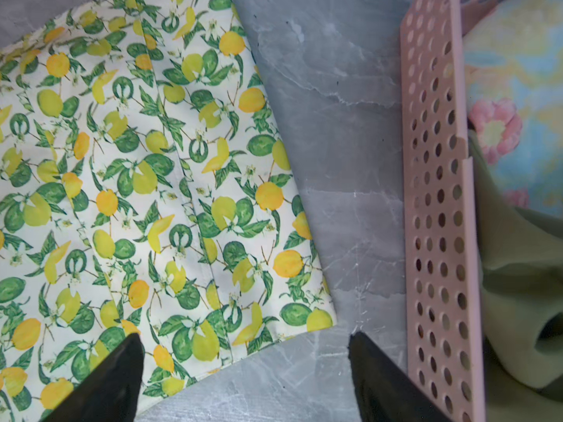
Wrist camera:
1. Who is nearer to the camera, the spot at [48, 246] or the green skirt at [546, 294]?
The green skirt at [546, 294], I think.
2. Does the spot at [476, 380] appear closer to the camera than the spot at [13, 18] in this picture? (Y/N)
Y
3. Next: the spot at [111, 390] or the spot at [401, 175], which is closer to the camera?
The spot at [111, 390], by the look of it.
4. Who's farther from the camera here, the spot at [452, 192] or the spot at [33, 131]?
The spot at [33, 131], I'd say.
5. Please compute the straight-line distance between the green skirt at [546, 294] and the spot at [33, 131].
Around 0.379 m, point to point.
